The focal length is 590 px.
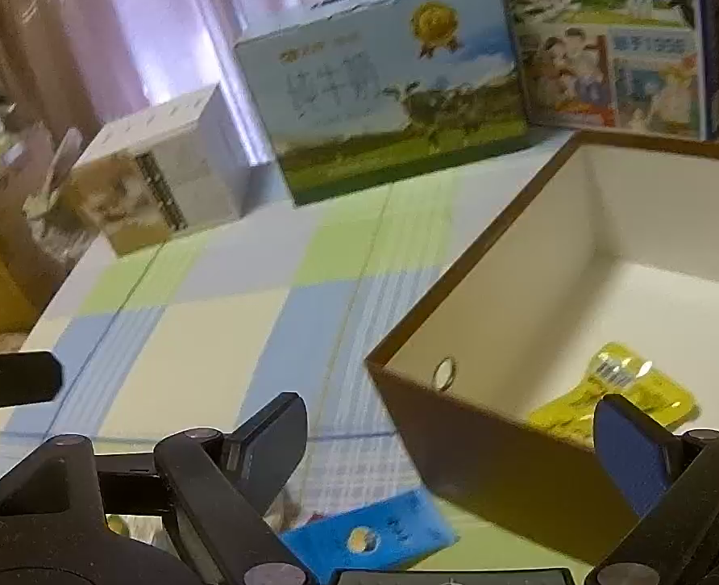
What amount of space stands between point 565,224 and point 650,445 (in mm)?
341

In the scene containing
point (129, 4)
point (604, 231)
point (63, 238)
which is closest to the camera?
point (604, 231)

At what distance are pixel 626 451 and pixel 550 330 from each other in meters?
0.324

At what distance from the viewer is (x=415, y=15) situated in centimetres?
54.3

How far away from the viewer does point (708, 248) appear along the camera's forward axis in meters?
0.382

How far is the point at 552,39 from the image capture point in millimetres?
576

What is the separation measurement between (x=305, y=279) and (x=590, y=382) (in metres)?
0.297

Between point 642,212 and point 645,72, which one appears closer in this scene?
point 642,212

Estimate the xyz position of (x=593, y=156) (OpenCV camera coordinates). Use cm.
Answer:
(16.7, -9.8, 40.4)

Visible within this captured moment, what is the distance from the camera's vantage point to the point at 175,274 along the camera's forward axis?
659mm

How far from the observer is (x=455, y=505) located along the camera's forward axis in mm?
341

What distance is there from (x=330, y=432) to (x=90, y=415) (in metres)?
0.251

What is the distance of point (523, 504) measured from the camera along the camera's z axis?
0.914ft

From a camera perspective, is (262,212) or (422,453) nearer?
(422,453)

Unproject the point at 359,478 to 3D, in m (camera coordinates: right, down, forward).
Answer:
(-0.002, 0.121, 0.383)

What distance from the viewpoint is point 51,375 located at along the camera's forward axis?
0.697 ft

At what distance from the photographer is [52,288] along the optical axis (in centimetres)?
133.3

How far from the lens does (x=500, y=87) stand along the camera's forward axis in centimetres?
58.7

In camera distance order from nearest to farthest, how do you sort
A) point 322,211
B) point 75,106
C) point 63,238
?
point 322,211, point 63,238, point 75,106

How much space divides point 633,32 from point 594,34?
44mm

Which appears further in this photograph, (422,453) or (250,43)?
(250,43)

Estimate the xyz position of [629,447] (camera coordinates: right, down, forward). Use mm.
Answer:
(50, 30, 102)

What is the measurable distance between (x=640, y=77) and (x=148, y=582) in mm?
617
